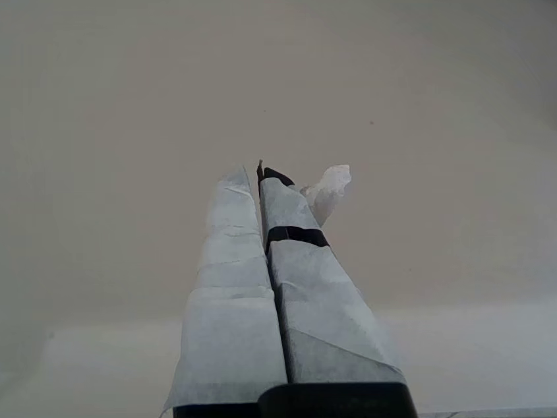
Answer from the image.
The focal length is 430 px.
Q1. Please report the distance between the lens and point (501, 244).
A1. 22.4 cm

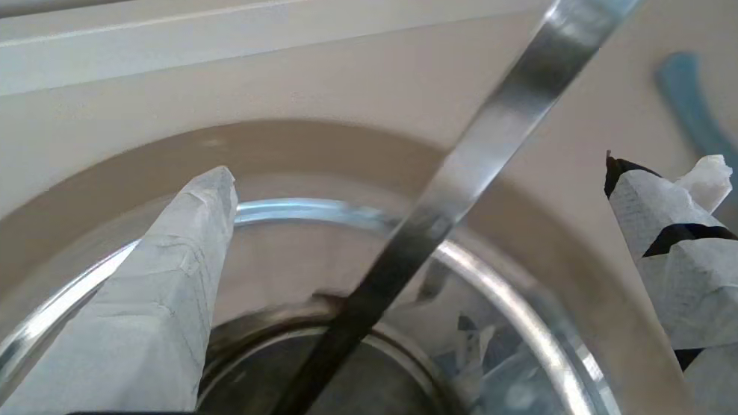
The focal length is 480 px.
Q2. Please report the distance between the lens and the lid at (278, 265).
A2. 18.9 cm

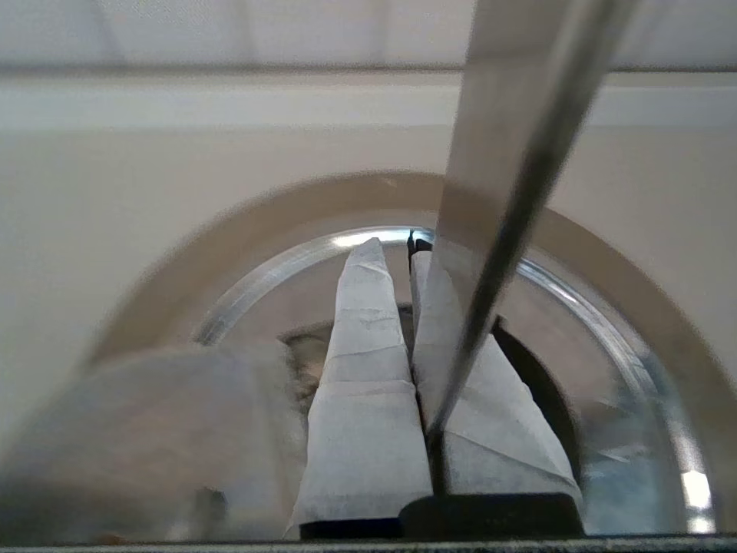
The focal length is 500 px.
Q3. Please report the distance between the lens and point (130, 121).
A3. 29.7 cm

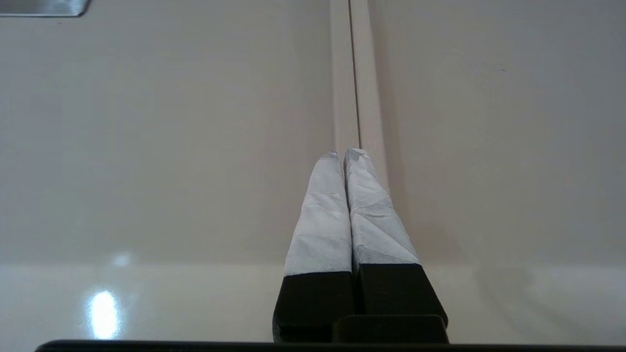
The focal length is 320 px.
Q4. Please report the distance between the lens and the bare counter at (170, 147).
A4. 17.3 cm

